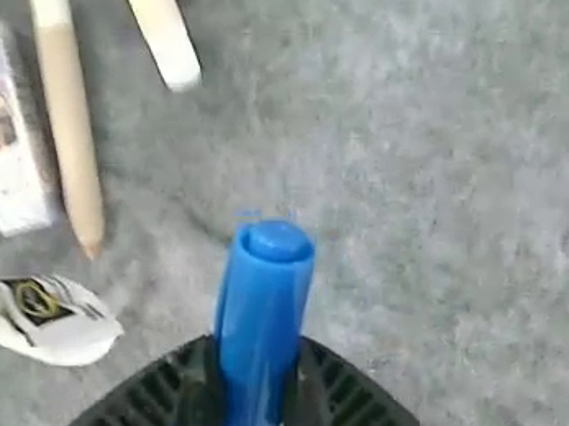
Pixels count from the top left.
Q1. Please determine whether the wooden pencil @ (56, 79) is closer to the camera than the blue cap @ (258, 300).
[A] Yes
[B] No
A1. [B] No

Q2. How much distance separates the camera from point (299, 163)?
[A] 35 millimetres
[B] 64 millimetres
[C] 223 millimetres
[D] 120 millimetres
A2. [C] 223 millimetres

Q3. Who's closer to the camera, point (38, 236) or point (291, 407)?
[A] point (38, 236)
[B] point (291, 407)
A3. [B] point (291, 407)

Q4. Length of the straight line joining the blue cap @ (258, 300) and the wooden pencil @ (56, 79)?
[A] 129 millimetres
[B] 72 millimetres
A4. [A] 129 millimetres

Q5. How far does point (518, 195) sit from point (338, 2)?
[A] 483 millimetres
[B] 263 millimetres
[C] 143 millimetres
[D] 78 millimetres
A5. [D] 78 millimetres

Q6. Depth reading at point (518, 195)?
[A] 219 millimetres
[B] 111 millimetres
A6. [A] 219 millimetres

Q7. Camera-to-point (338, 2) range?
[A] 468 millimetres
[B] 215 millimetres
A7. [B] 215 millimetres

